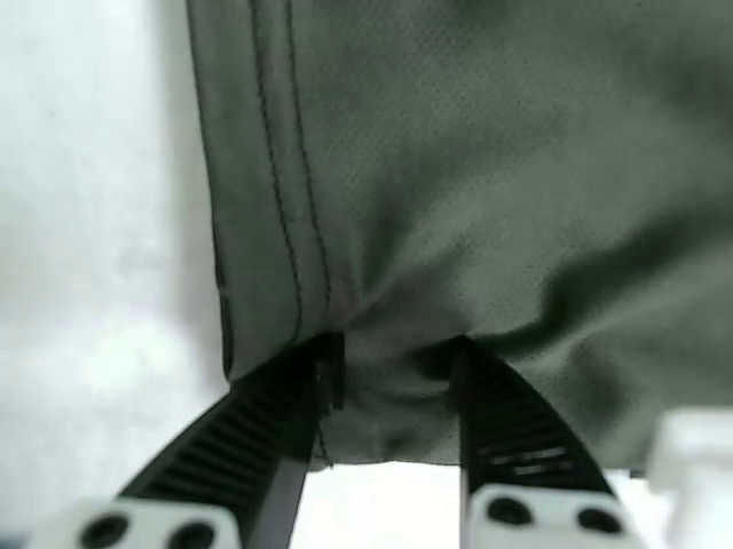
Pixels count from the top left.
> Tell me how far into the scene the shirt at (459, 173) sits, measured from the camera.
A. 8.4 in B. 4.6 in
B. 4.6 in
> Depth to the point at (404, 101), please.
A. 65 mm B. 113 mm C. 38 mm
B. 113 mm
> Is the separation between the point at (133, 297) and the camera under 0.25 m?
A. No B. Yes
B. Yes
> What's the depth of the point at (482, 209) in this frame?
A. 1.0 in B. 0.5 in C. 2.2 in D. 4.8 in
D. 4.8 in
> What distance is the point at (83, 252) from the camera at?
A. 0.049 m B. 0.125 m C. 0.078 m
B. 0.125 m
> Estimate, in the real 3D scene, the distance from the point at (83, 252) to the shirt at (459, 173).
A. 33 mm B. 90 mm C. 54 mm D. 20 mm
B. 90 mm
